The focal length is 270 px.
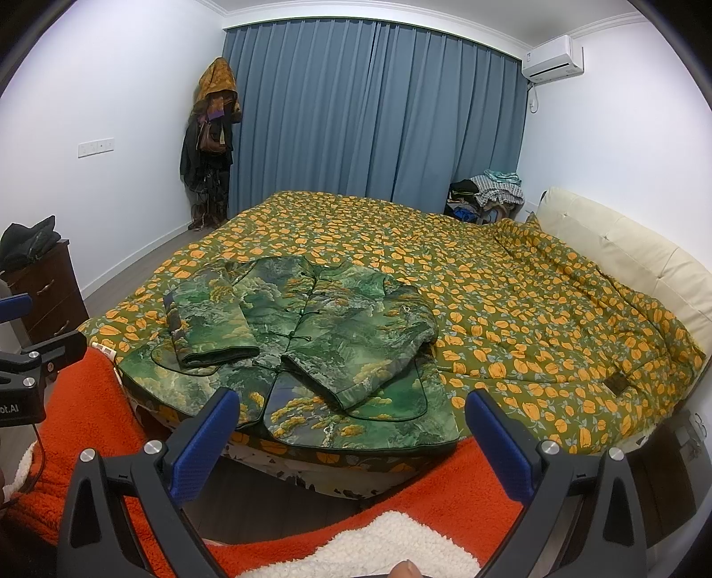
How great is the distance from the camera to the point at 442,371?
1.682ft

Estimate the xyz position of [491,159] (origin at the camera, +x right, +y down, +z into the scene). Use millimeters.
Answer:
(1401, -1455, 2169)

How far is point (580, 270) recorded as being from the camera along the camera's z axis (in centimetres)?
90.3

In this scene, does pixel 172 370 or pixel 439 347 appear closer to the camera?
pixel 172 370

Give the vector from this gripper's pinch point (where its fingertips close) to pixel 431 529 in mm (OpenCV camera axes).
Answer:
(79, 184, 67)

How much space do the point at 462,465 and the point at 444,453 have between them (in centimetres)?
5.3

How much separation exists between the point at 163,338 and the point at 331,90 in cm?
255.2

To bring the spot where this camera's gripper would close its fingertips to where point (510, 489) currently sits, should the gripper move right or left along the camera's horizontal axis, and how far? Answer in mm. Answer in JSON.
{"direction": "right", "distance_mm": 56}

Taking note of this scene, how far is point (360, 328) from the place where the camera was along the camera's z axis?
52.8 cm

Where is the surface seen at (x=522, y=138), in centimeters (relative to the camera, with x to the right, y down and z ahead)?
(171.3, -167.5, 194.3)

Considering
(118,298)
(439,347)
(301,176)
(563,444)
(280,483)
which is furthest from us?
(301,176)

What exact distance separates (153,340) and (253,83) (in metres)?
2.777

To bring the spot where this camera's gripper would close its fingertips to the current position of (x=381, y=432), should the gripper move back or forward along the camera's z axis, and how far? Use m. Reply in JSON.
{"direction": "forward", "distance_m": 0.220}

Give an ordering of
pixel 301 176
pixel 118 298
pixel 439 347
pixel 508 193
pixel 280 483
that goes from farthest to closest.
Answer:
1. pixel 301 176
2. pixel 508 193
3. pixel 118 298
4. pixel 280 483
5. pixel 439 347

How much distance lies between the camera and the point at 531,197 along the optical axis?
6.178ft

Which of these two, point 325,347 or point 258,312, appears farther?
point 258,312

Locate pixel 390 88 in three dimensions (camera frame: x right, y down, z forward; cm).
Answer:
(36.2, -198.0, 188.3)

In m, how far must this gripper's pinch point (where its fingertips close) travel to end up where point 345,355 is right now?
0.326

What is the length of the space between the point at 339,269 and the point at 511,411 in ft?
1.910

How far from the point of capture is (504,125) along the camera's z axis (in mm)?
1943

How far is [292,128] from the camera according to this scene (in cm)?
217.1

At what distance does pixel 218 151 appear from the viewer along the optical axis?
1936 mm

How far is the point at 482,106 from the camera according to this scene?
1877 mm

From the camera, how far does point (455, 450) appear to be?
0.333 m

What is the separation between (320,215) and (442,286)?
2.651ft

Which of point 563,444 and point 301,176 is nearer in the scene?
point 563,444

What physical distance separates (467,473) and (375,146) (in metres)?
2.580
